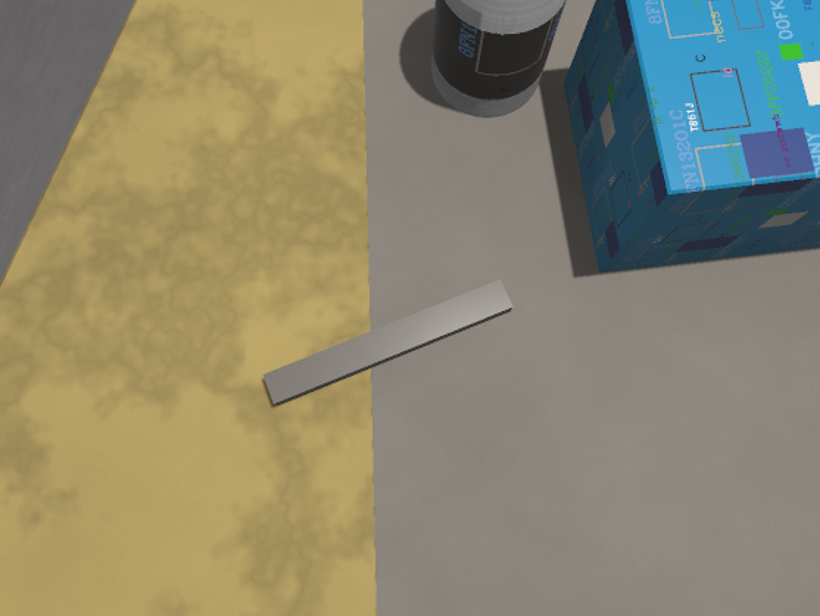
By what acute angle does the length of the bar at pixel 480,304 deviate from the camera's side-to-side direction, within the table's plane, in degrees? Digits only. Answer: 22
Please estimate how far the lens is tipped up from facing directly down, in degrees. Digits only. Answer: 13
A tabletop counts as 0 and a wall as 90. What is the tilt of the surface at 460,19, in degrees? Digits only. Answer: 89
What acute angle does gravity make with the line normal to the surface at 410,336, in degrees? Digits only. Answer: 0
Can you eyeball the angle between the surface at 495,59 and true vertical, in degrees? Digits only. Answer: 0
